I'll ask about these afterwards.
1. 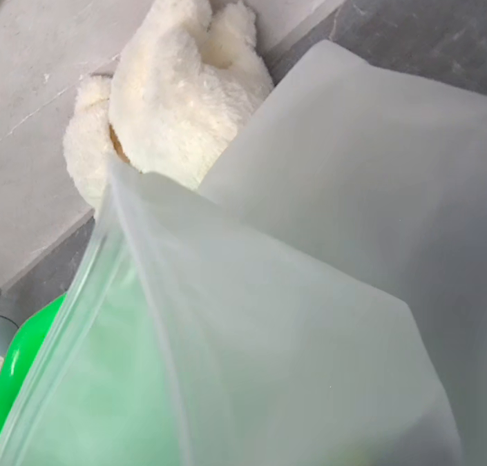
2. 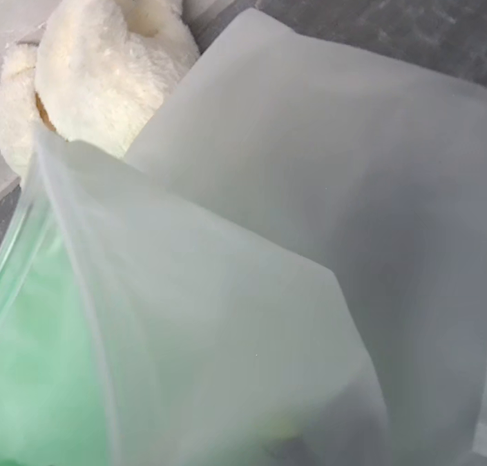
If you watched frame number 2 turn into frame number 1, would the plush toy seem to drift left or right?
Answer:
Right
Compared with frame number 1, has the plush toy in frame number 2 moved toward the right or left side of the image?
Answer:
Left
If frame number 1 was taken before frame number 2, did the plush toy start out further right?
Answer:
Yes
